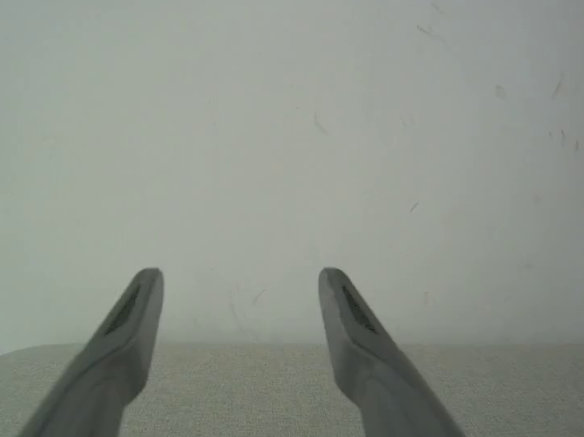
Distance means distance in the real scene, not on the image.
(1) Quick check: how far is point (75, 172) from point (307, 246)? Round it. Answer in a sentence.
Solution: A straight line from point (75, 172) to point (307, 246) would be 32 cm long.
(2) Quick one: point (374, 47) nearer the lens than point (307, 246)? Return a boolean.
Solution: True
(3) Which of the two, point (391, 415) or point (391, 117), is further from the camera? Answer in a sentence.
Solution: Looking at point (391, 415) and point (391, 117), the one further back is point (391, 117).
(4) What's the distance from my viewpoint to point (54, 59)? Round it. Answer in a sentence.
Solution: The z-distance from the camera to point (54, 59) is 45 cm.
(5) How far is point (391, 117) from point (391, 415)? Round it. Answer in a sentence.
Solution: The estimated distance from point (391, 415) to point (391, 117) is 45 cm.
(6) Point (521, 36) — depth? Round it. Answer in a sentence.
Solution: Seen from the camera, point (521, 36) lies at a depth of 44 cm.
